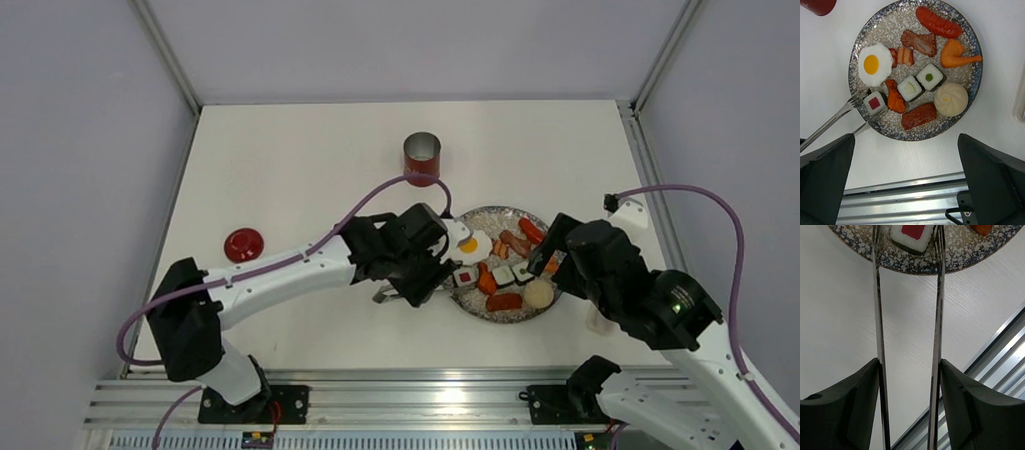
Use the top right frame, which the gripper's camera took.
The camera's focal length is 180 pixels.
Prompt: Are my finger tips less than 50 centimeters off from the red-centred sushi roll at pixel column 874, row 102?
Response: Yes.

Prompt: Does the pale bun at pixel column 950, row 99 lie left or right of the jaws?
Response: Confirmed: right.

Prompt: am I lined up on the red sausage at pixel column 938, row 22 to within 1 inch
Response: No.

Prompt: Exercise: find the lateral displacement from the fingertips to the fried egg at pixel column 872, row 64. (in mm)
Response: Estimate: 69 millimeters to the left.

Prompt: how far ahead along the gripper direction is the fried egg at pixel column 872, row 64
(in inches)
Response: Approx. 9.3 inches.

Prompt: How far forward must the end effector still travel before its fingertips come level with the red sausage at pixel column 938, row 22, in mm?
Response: Estimated 245 millimeters.

